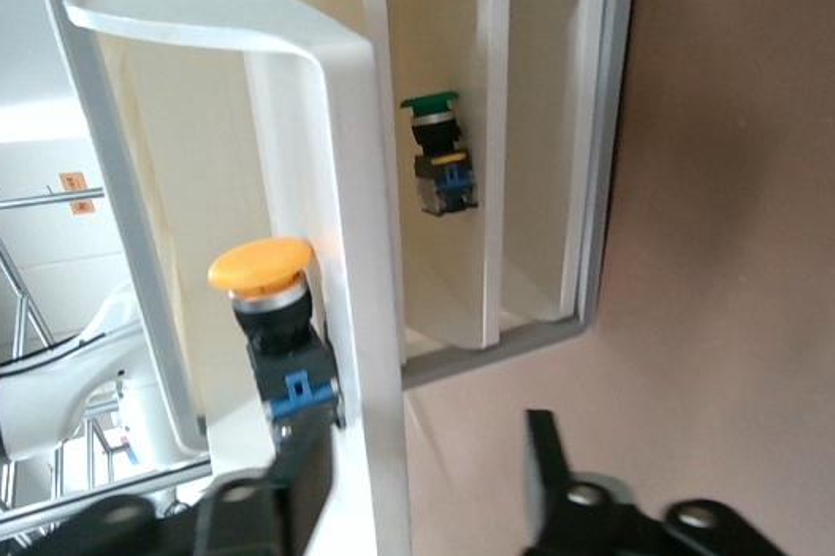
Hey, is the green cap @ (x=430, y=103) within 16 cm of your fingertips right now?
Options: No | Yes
No
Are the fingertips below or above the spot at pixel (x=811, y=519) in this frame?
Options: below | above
above
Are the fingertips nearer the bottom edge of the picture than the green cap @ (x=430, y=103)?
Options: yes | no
yes
